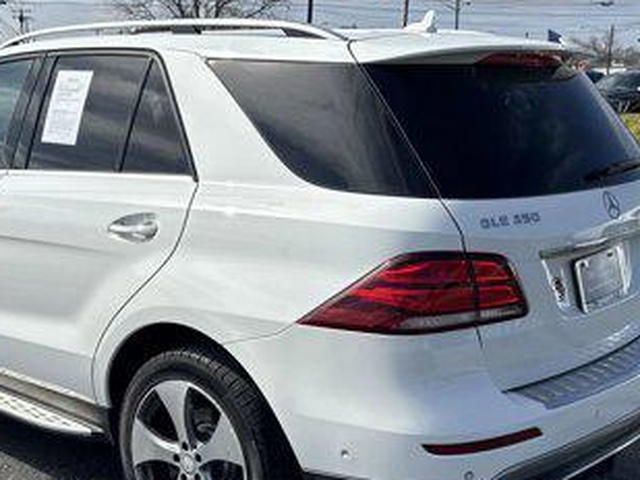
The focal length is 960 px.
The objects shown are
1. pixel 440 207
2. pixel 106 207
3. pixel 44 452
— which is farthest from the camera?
pixel 44 452

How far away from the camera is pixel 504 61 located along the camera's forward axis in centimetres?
317

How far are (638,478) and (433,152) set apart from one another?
82.8 inches

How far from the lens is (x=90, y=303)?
3368 millimetres

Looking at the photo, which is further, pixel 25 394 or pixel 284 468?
pixel 25 394

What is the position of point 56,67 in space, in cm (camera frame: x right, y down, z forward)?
(-105, -69, 379)

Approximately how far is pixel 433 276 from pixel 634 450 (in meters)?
2.32

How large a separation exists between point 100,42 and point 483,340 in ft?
6.29

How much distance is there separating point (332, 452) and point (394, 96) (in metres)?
1.06

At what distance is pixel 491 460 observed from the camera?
2705 mm

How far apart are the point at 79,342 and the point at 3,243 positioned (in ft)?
1.92

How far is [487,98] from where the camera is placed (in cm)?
307

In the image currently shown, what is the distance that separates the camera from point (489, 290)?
274 cm

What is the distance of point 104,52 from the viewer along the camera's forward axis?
3630 mm

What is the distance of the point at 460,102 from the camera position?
2984mm

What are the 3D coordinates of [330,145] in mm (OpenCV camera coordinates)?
(28, -279, 2882)

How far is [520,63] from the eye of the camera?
3.24 meters

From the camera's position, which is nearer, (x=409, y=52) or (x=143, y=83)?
(x=409, y=52)

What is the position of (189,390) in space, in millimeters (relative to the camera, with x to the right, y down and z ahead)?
(-424, 487, 3082)

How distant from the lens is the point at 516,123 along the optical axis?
310 centimetres

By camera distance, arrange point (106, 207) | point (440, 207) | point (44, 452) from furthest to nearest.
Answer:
point (44, 452), point (106, 207), point (440, 207)

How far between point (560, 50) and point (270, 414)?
1584 mm

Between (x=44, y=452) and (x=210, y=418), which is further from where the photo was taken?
(x=44, y=452)
